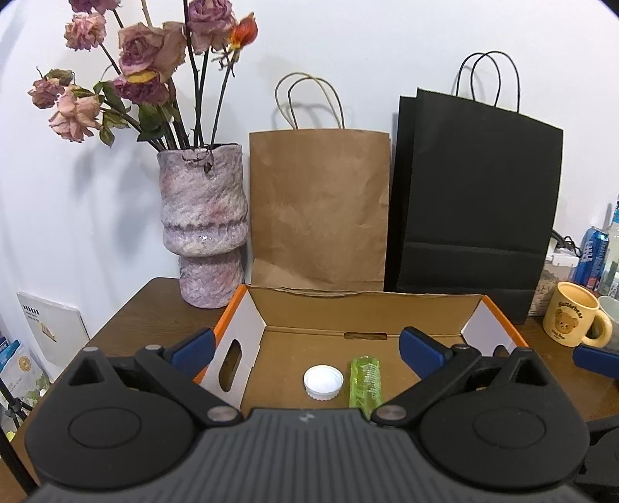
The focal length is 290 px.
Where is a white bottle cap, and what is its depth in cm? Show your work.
Position in the image: (323, 381)
Edge pixels: (303, 382), (343, 382)
Apparent size = 343 - 303 = 40 px
Actual size ≈ 4.1 cm
Depth = focal length * actual size / apparent size = 290 * 4.1 / 40 = 29.7 cm
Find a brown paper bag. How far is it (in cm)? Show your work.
Position in the image: (319, 185)
Edge pixels: (250, 179), (388, 183)
Apparent size = sqrt((388 - 250)^2 + (183 - 179)^2) = 138 px
Actual size ≈ 20.4 cm
Depth = focal length * actual size / apparent size = 290 * 20.4 / 138 = 42.9 cm
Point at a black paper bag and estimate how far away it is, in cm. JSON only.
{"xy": [478, 170], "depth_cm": 31.7}
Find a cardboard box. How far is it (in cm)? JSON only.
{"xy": [284, 332], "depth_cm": 37.9}
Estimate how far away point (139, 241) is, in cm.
51.9
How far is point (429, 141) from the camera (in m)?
0.313
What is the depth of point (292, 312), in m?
0.372
